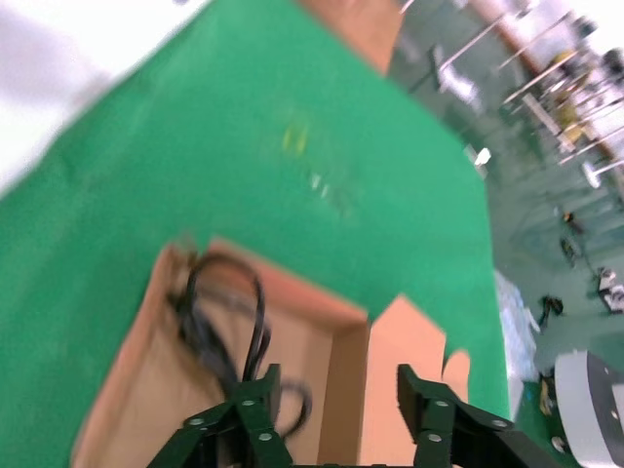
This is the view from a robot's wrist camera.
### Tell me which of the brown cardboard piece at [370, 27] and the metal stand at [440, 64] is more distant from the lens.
The metal stand.

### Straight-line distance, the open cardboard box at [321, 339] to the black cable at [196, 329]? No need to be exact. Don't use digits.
Fifteen centimetres.

